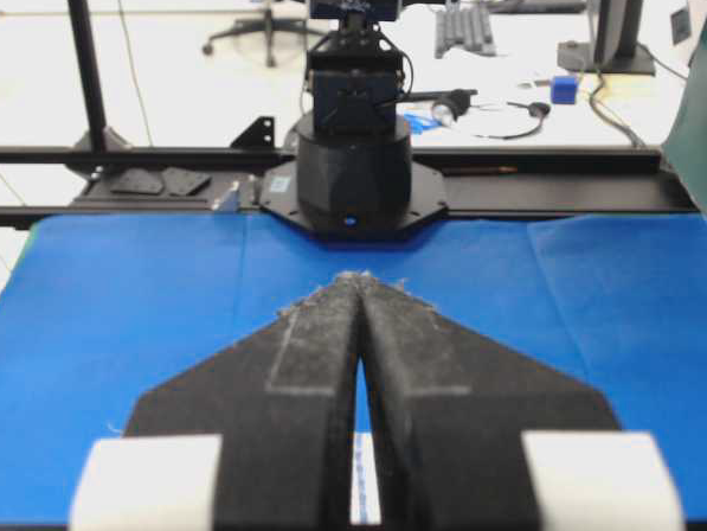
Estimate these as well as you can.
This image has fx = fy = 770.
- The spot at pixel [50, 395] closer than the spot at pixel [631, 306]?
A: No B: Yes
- B
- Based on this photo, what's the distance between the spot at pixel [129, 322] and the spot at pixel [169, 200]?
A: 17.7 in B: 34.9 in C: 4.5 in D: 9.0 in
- D
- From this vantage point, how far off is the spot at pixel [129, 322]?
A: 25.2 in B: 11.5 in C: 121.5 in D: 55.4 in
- A
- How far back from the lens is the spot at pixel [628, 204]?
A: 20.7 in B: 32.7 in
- B
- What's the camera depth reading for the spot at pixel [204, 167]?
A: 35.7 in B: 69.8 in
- A
